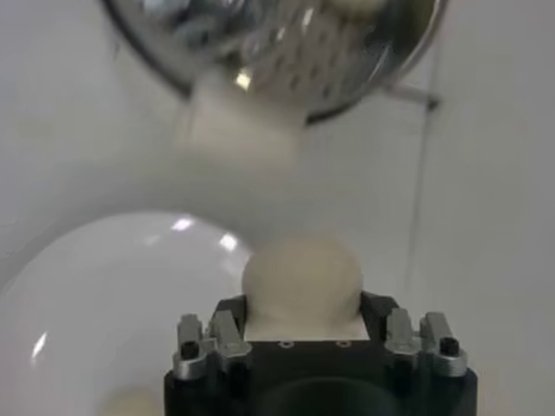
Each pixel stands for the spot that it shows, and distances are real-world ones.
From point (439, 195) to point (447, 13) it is 27.5 centimeters.
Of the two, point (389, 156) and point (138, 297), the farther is point (389, 156).
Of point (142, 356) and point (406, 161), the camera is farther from point (406, 161).
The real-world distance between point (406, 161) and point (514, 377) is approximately 38.6 centimeters.
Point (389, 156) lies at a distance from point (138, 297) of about 38.1 centimeters.
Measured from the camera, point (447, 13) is 58.8 centimeters away.
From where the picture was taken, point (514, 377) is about 61.1 centimeters away.
